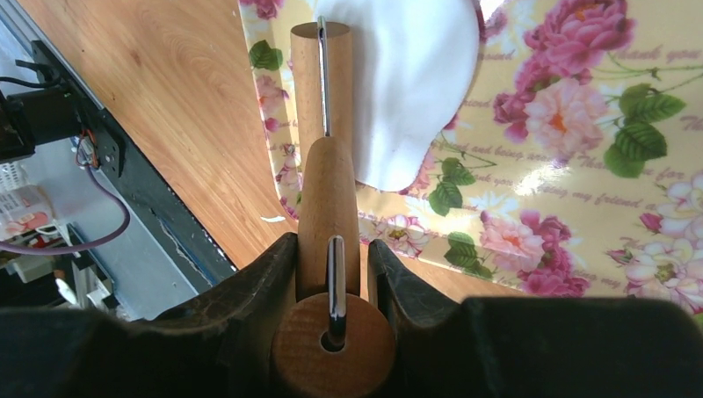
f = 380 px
- The spot at 74,87 is it farther from camera than the spot at 468,153? Yes or no?
- yes
- If you measured from the camera, how much farther would the spot at 374,223 be than the spot at 322,79? Reply in plain English.
- The spot at 374,223 sits deeper in the scene than the spot at 322,79, by 6.7 cm.
- Tell me if the spot at 262,311 is beyond 5 cm from the camera. Yes or no?
- yes
- Find the distance between the spot at 326,361 and the camera. Reply in plain English.
- Relative to the camera, the spot at 326,361 sits at a depth of 8.3 cm.
- Report the point-to-point distance between the spot at 468,153 and the spot at 322,79. Reply in plain English.
- In the real scene, the spot at 468,153 and the spot at 322,79 are separated by 8.2 cm, point to point.
- The spot at 74,87 is how far from the spot at 453,13? Reply in plain English.
- The 3D distance between the spot at 453,13 and the spot at 74,87 comes to 49.4 cm.
